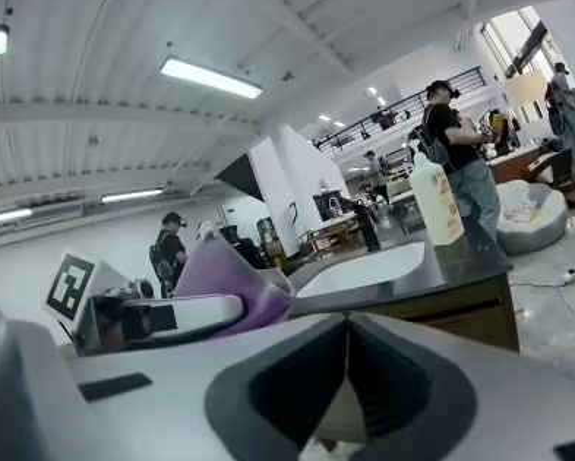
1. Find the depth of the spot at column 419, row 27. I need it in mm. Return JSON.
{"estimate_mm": 1984}
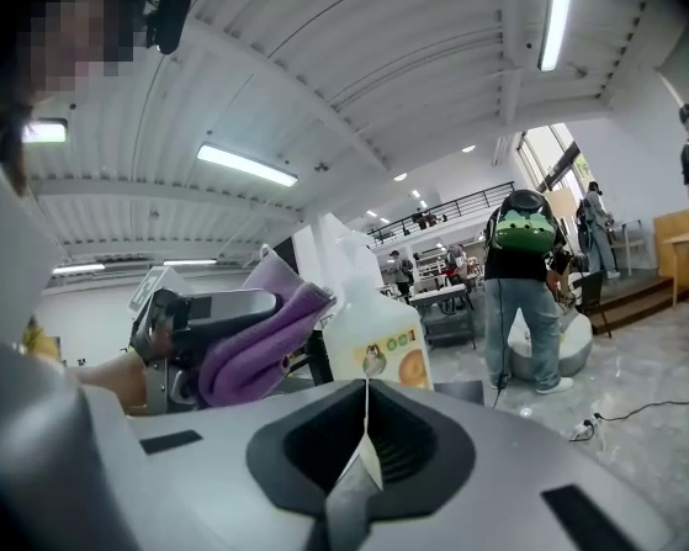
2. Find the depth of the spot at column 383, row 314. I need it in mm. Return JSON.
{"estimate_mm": 181}
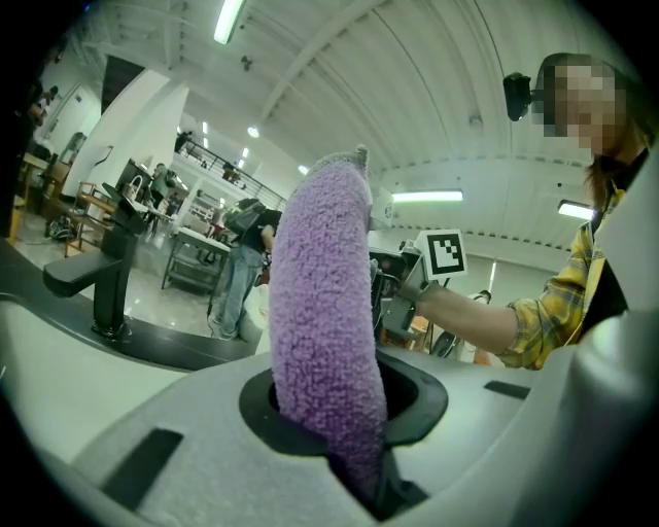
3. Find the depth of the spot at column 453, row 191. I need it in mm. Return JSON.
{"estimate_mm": 1745}
